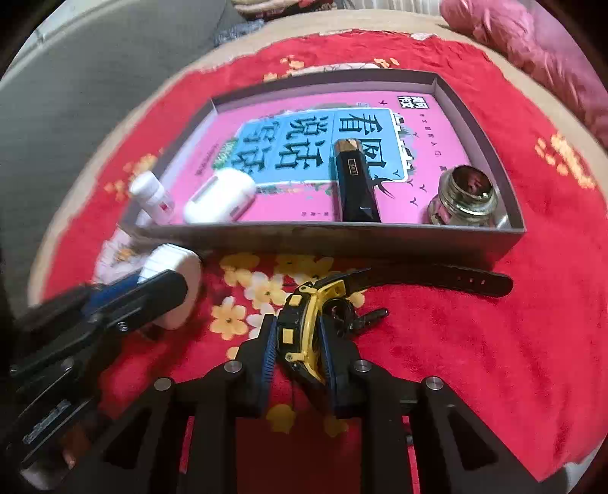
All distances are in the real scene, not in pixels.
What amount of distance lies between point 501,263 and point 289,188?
0.520ft

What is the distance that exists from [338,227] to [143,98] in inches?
37.79

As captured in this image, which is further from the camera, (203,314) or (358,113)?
(358,113)

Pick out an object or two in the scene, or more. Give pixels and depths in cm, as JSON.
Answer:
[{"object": "white bottle", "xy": [152, 196], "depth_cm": 16.0}]

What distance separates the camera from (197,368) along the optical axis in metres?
0.131

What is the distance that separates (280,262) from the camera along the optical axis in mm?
151

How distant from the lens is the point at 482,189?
9.1 cm

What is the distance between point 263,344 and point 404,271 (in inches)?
3.34

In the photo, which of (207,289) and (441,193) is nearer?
(441,193)

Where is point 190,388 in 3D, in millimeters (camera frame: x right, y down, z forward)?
(-39, 45, 67)

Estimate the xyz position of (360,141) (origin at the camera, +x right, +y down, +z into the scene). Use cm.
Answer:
(5.1, -10.0, 17.5)

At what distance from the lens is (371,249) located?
0.410ft

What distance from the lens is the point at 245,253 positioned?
6.32 inches

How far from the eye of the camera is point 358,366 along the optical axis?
0.076m

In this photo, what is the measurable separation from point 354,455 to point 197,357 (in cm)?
11.3

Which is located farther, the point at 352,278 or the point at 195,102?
the point at 195,102

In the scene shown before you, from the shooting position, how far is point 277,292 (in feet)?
0.473

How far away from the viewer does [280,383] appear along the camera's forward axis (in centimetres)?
11.7
